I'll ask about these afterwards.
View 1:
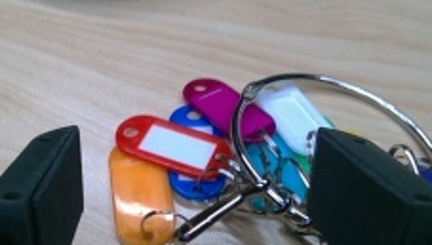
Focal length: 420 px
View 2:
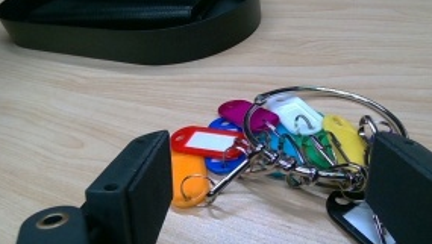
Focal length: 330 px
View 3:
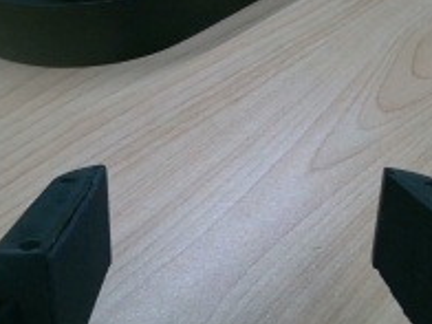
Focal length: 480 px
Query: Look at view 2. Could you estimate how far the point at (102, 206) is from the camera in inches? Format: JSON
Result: {"result_in": 2.7}
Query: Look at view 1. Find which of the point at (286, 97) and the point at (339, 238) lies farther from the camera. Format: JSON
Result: {"result": "point at (286, 97)"}
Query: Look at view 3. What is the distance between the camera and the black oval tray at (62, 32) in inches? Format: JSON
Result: {"result_in": 8.0}
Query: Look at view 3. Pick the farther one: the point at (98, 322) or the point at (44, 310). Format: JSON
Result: {"result": "point at (98, 322)"}
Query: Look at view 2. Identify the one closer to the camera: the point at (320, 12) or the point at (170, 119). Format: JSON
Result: {"result": "point at (170, 119)"}
